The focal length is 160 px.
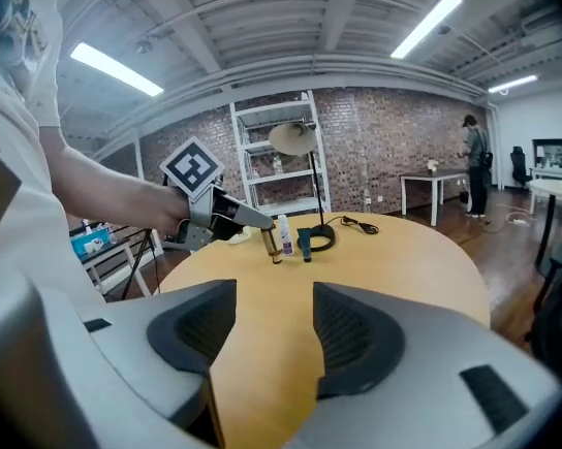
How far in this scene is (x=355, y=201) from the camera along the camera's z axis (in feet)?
8.145

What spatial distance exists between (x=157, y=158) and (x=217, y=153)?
1.291 m

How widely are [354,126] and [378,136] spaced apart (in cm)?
47.2

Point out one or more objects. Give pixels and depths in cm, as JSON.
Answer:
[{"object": "teal bottle", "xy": [306, 245], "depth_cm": 46.0}, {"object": "held amber bottle", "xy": [271, 245], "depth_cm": 28.2}]

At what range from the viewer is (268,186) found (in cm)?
244.9

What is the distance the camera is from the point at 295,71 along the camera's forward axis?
5.434 feet

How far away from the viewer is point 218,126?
2.164 m

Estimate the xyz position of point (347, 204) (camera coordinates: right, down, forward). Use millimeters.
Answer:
(1130, -316, 2503)

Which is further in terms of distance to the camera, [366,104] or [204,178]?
[366,104]

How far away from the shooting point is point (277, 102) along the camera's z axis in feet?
6.672

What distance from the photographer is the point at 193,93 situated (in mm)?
1684

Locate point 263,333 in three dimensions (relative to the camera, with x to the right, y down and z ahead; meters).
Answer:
(-0.031, 0.207, 0.267)

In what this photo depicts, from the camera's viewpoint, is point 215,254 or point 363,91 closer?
point 215,254

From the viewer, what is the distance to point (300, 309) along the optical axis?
31.2 cm

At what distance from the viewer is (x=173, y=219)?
20.9cm

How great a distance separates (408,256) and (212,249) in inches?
29.83

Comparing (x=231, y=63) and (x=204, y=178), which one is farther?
(x=231, y=63)

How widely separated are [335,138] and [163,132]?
310.9 cm
